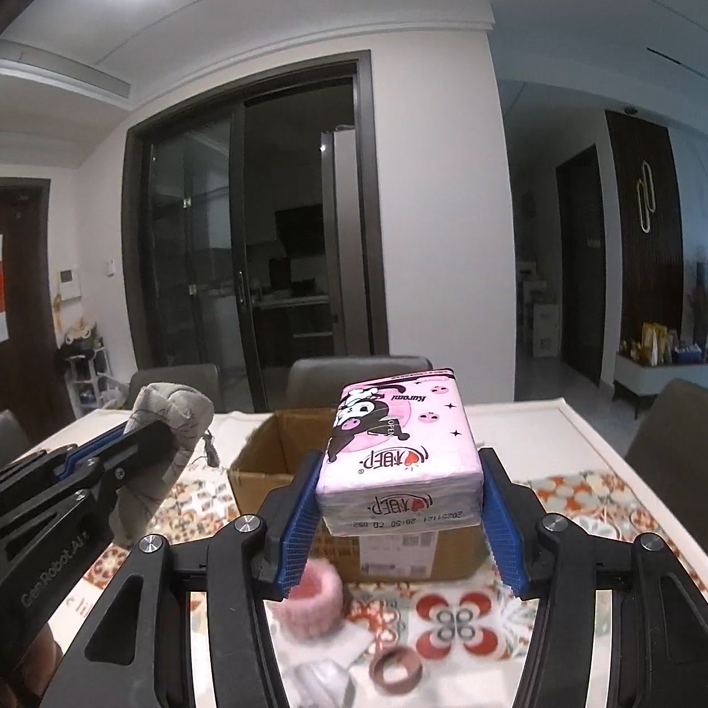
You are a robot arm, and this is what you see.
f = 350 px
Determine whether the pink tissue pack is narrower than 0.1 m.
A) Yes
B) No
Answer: A
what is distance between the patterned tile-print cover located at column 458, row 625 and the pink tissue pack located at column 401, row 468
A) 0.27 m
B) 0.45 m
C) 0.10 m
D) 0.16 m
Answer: A
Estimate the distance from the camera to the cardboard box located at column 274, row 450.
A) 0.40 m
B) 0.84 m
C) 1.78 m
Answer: A
